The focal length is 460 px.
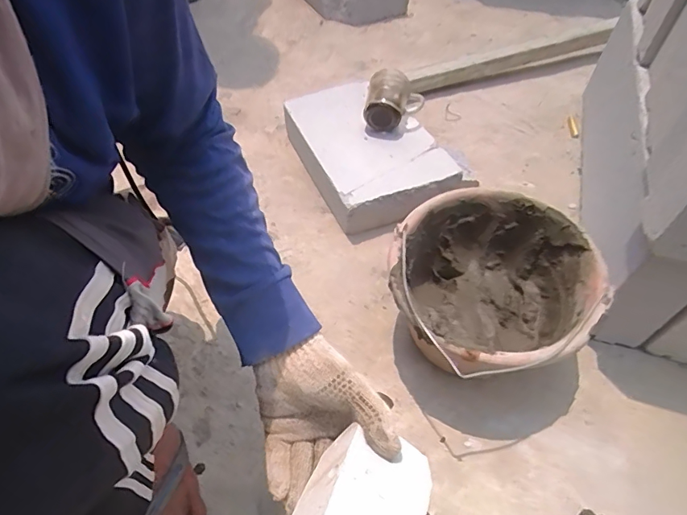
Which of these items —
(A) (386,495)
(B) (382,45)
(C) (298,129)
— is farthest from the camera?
(B) (382,45)

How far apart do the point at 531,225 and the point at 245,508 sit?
0.50 meters

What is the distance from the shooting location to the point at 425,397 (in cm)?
61.3

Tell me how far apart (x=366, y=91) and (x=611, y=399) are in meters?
0.64

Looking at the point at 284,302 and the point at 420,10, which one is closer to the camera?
the point at 284,302

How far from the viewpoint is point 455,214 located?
0.62 m

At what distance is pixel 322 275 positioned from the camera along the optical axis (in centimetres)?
71.6

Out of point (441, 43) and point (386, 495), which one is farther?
point (441, 43)

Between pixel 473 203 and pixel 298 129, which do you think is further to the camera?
pixel 298 129

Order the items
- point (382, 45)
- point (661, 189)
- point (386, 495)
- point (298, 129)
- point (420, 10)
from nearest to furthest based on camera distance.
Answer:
point (386, 495) → point (661, 189) → point (298, 129) → point (382, 45) → point (420, 10)

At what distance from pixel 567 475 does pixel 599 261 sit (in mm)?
256

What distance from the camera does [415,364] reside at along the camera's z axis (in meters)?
0.64

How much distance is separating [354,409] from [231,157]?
0.25 meters

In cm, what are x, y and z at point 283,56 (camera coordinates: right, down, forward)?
(-14.0, -46.0, 105.1)

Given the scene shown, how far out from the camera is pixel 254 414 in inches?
23.40

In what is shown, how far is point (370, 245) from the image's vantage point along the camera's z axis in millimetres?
756

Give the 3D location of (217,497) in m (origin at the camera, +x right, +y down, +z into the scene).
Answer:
(-0.148, 0.282, 0.535)

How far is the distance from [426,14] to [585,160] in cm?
59.9

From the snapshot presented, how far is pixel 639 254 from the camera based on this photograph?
1.753ft

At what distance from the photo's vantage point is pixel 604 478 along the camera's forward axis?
1.856 feet

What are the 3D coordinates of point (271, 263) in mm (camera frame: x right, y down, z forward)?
(-68, 6, 425)

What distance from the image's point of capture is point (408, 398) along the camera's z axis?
2.011 feet

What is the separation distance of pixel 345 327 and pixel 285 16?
2.820 feet
